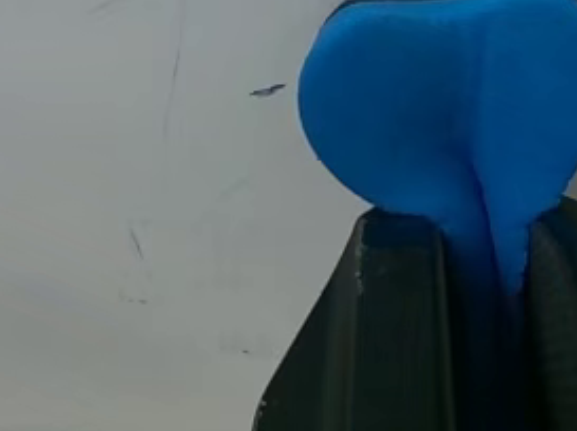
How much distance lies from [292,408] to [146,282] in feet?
0.22

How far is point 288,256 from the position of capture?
122 mm

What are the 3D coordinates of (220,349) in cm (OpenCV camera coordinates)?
(-1.1, 2.1, 14.0)

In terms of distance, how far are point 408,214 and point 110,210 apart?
51 millimetres

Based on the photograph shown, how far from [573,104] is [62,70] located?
63mm

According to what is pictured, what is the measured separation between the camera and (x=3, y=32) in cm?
10.5

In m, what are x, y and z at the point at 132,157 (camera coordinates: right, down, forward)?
(-0.021, -0.008, 0.115)

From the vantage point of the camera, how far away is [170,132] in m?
0.11

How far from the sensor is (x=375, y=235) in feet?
0.27

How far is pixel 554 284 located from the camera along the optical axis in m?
0.08

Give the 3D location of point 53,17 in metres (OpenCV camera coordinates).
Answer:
(-0.028, -0.024, 0.103)

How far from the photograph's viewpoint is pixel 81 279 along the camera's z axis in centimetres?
13.3

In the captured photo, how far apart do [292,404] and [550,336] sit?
24mm

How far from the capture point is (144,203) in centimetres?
12.0

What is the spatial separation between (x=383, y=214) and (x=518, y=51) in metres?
0.02

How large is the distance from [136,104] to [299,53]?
0.075ft

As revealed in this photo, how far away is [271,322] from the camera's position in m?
0.13

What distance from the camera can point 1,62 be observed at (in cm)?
10.8
